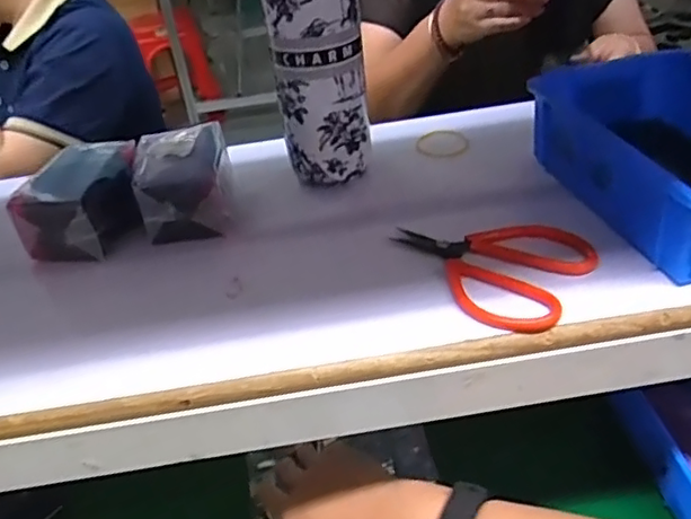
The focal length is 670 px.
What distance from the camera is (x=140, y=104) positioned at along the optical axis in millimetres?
985

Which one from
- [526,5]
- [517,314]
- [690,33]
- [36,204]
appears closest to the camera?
[517,314]

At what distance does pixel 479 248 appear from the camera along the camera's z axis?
42.7 cm

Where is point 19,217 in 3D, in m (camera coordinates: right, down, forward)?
(-0.219, -0.028, 0.450)

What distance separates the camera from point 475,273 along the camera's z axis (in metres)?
0.409

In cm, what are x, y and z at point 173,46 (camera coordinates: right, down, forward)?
(-69.5, -85.6, 269.4)

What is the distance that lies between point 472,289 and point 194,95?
102.91 inches

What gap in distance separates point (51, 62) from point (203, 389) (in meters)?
0.695

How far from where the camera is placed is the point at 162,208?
1.498 ft

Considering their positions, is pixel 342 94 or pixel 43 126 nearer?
pixel 342 94

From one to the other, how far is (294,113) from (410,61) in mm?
404

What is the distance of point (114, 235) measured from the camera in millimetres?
469

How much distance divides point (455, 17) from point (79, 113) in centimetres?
50.4

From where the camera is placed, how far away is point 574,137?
45.6 cm

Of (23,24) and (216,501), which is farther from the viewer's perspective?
(23,24)

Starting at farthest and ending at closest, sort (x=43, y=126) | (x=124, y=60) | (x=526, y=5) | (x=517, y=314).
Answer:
(x=124, y=60) > (x=43, y=126) > (x=526, y=5) > (x=517, y=314)

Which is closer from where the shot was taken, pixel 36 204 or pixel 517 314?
pixel 517 314

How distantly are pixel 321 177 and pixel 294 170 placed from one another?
0.029 m

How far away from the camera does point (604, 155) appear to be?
1.391 feet

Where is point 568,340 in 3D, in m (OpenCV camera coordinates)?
(0.124, 0.045, 0.372)

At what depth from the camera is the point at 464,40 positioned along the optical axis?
0.783 m

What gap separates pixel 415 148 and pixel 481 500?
11.31 inches

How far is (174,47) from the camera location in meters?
2.694
